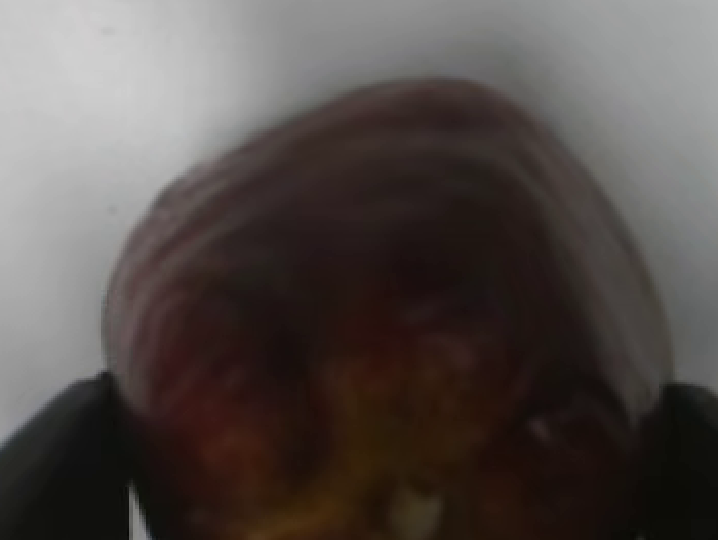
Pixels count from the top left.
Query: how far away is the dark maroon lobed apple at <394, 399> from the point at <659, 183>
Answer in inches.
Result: Close to 3.3in.
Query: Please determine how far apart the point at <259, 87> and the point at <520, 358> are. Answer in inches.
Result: I'd say 2.9in.
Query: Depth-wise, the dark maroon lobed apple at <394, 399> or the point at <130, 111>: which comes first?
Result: The dark maroon lobed apple at <394, 399>, I think.
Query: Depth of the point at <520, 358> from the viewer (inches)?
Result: 3.7in from the camera.
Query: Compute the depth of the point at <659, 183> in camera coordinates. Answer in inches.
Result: It's about 6.2in away.
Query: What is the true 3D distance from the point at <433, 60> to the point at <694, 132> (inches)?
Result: Approximately 1.7in.
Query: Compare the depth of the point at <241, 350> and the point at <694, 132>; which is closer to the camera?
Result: The point at <241, 350> is closer to the camera.
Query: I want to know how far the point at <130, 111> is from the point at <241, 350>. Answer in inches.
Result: approx 2.6in
